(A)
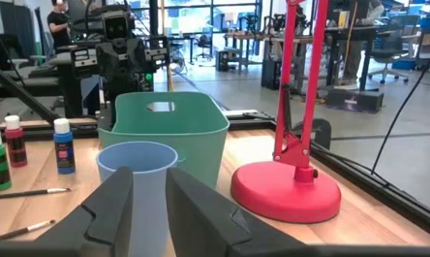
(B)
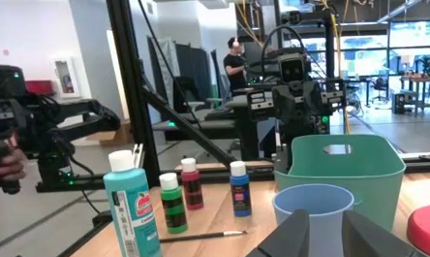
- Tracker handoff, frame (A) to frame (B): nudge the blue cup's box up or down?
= down
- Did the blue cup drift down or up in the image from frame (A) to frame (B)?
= down
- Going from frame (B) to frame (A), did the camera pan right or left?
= right
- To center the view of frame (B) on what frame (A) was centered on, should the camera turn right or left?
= right
